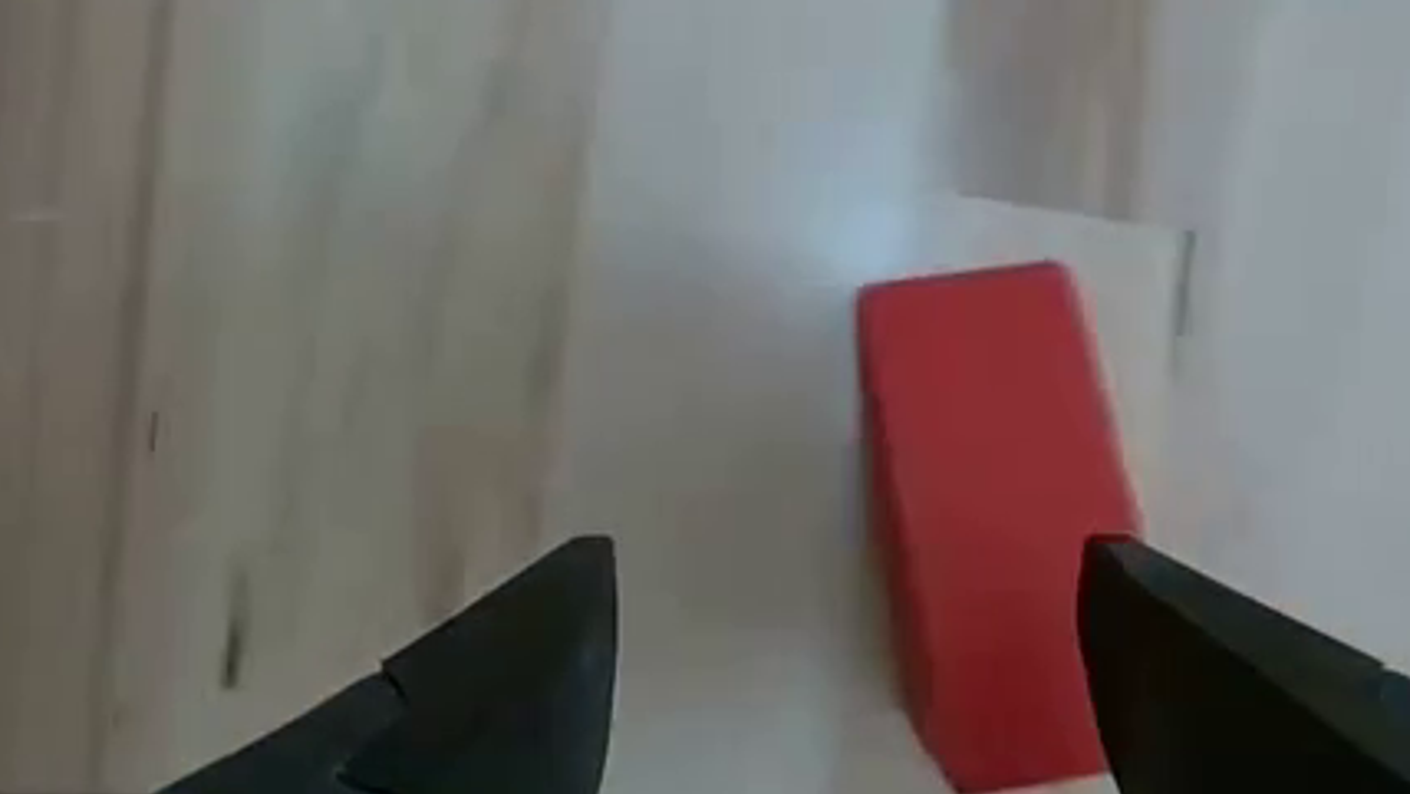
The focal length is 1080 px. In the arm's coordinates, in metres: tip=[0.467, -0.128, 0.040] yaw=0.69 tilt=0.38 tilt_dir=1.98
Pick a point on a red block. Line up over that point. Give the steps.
Red block: pixel (993, 525)
Spot straight below the gripper: (784, 540)
Gap right in the picture: about 0.025 m
Gap up in the picture: about 0.003 m
Picture right, in the arm's axes = (cos(yaw), sin(yaw)) = (cos(0.69), sin(0.69)) = (0.771, 0.637)
Picture up, in the arm's axes = (-sin(yaw), cos(yaw)) = (-0.637, 0.771)
Move = gap right * picture right + gap up * picture up = 0.025 * (0.771, 0.637) + 0.003 * (-0.637, 0.771) = (0.017, 0.018) m
Goal = tip + move = (0.467, -0.128) + (0.017, 0.018) = (0.484, -0.110) m
Length of the move = sqrt(0.017^2 + 0.018^2) = 0.025 m
Lined up before the move (within 0.02 m)? 0.025 >= 0.02, so no
